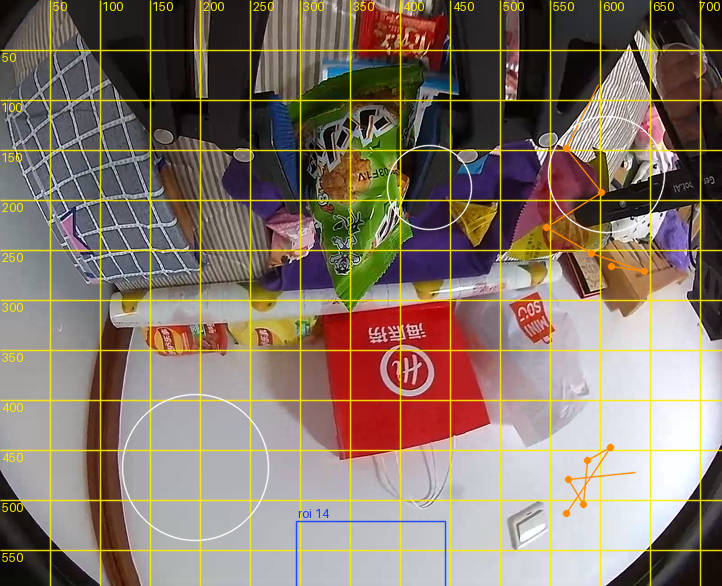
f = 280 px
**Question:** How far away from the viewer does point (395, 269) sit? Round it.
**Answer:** 0.42 meters

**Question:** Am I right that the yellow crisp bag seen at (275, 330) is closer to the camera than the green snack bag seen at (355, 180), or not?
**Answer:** No

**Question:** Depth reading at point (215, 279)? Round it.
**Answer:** 0.40 meters

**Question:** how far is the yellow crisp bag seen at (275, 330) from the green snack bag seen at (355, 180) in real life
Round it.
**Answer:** 0.41 meters

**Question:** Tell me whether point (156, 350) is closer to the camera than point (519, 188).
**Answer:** No

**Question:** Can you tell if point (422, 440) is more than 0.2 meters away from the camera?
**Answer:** Yes

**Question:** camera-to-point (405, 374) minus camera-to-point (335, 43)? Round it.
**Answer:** 0.22 meters

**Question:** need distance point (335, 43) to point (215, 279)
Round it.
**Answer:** 0.36 meters

